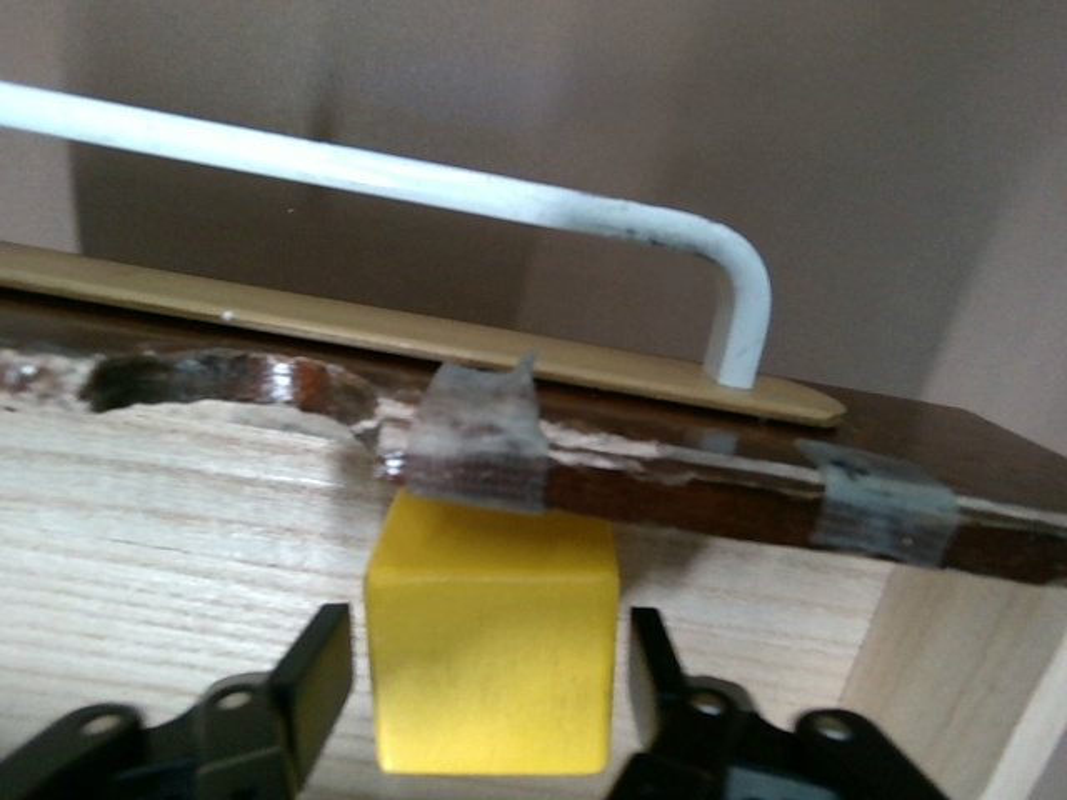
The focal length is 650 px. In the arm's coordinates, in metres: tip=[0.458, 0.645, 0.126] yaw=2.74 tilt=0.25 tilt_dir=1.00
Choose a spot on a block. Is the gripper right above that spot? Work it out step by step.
Block: pixel (492, 652)
Spot straight below the gripper: (495, 637)
Error right in the picture ≈ 0.004 m
Error up in the picture ≈ 0.023 m (measured parallel to the ground, though from here the point appears below the landing spot)
Picture right, in the arm's axes = (cos(yaw), sin(yaw)) = (cos(2.74), sin(2.74)) = (-0.920, 0.391)
Picture up, in the arm's axes = (-sin(yaw), cos(yaw)) = (-0.391, -0.920)
Move = error right × picture right + error up × picture up = 0.004 × (-0.920, 0.391) + 0.023 × (-0.391, -0.920) = (-0.013, -0.020) m
New position = tip + move = (0.458, 0.645) + (-0.013, -0.020) = (0.445, 0.625) m
Length of the move = √((-0.013)² + (-0.020)²) = 0.024 m
Lined up (within 0.02 m)? 0.024 ≥ 0.02, so no
